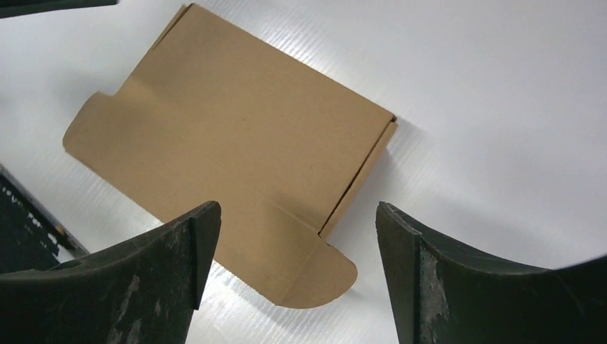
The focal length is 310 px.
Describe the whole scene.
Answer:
A flat piece of plain brown cardboard with folded edges and rounded flaps lies at an angle on a pale surface. Two dark gripper fingers reach in from the bottom of the view. Parts of other dark objects show at the left edge and in the upper left corner.
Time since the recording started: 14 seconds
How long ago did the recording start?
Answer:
The recording started 14 seconds ago.
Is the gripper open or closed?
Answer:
The gripper is open, with a clear gap between its two fingers.
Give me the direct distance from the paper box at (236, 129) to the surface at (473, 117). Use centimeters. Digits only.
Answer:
19
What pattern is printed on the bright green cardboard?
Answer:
The cardboard is brown rather than green, and no printed pattern can be seen on it.
